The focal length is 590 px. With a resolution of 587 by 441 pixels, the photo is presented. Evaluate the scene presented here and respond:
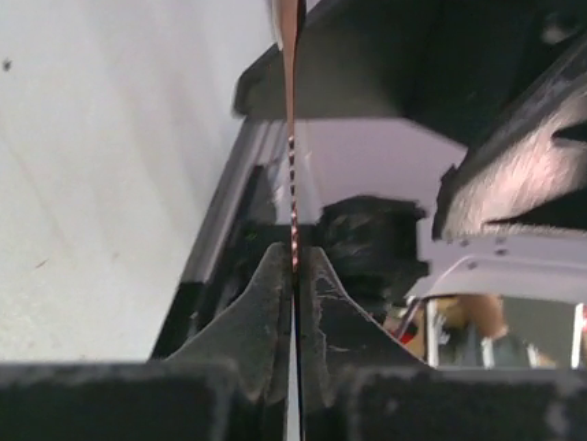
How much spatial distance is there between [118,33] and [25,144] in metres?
0.107

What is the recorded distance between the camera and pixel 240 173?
52.8 cm

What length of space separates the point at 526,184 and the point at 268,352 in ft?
0.251

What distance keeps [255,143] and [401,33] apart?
1.256 feet

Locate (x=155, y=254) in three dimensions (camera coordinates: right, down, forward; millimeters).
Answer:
(-87, 21, 372)

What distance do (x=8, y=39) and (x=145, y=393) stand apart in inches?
10.13

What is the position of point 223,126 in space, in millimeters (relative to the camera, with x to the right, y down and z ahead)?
(-59, -80, 497)

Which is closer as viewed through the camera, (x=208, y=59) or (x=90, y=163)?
(x=90, y=163)

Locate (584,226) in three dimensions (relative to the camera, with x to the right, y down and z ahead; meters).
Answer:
(0.074, 0.001, 0.147)

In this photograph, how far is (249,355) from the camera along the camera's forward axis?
0.080 metres

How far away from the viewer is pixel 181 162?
1.359 ft

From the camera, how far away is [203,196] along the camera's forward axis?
0.450 metres

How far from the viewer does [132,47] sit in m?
0.349

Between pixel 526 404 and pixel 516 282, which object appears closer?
pixel 526 404

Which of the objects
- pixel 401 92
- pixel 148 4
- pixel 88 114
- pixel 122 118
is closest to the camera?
pixel 401 92

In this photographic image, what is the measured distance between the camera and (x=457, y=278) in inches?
17.89

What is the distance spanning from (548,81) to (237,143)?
42.9cm

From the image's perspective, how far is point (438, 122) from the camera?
0.691 feet

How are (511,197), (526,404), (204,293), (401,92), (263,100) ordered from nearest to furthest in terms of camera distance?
(526,404) < (511,197) < (263,100) < (401,92) < (204,293)

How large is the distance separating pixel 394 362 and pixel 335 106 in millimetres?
127

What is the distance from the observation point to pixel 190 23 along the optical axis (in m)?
0.434

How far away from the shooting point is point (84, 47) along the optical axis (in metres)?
0.301
